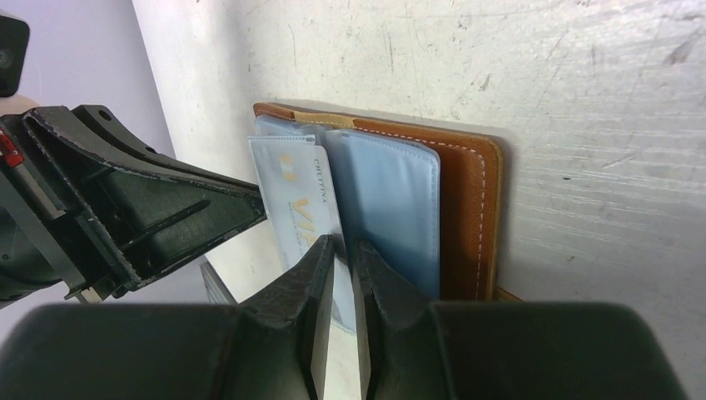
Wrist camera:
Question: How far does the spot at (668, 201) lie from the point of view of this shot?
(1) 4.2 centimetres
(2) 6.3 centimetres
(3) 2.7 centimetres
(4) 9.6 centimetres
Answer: (2) 6.3 centimetres

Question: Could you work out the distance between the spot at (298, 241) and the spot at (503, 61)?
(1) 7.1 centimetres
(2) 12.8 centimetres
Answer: (2) 12.8 centimetres

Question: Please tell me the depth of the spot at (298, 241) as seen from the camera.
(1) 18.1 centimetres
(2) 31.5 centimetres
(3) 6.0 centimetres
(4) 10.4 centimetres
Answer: (1) 18.1 centimetres

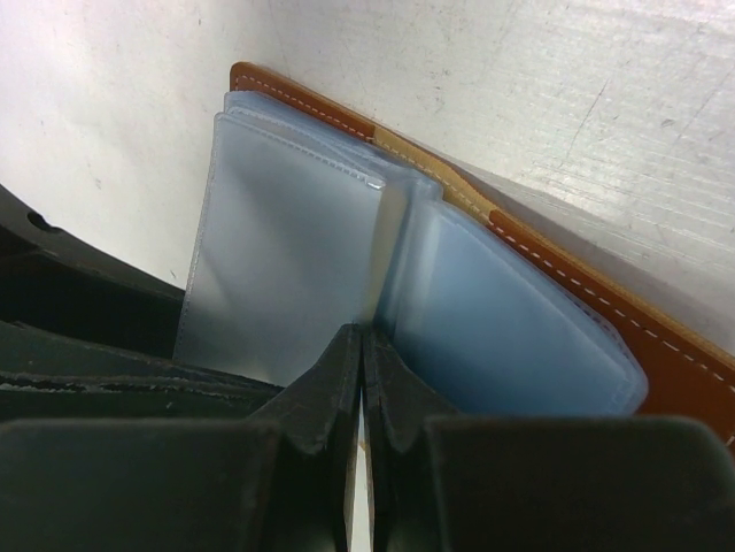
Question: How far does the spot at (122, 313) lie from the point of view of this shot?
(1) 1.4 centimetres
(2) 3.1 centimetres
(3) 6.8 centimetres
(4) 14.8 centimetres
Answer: (4) 14.8 centimetres

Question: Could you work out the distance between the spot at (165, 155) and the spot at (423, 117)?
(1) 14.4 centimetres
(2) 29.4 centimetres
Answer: (1) 14.4 centimetres

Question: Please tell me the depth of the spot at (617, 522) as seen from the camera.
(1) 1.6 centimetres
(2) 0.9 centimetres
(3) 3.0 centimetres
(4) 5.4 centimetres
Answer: (3) 3.0 centimetres

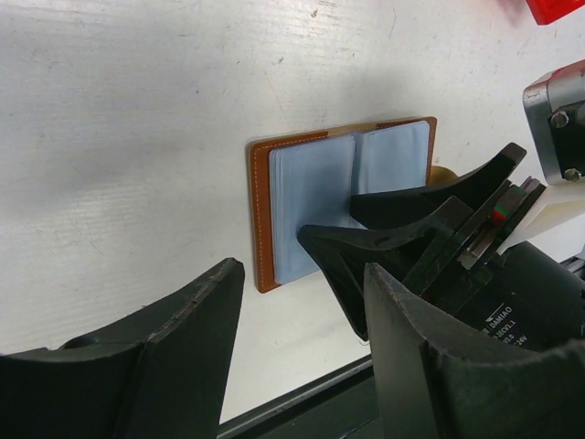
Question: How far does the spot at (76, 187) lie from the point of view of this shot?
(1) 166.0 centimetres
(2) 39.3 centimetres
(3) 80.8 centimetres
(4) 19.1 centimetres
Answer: (4) 19.1 centimetres

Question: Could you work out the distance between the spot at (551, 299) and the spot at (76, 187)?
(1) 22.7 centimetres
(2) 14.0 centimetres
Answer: (1) 22.7 centimetres

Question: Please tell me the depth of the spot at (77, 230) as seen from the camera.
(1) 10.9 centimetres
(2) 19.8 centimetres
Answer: (2) 19.8 centimetres

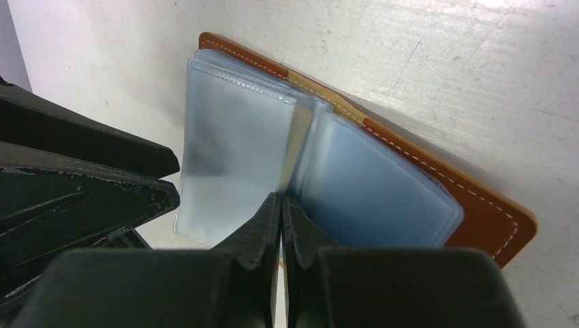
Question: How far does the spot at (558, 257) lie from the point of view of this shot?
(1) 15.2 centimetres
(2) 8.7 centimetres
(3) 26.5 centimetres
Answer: (2) 8.7 centimetres

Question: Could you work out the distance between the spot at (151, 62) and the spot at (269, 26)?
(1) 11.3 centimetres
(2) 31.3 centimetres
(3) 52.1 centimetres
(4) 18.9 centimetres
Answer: (1) 11.3 centimetres

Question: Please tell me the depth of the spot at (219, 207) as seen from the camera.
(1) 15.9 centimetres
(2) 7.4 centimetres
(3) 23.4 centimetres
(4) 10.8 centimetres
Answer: (1) 15.9 centimetres

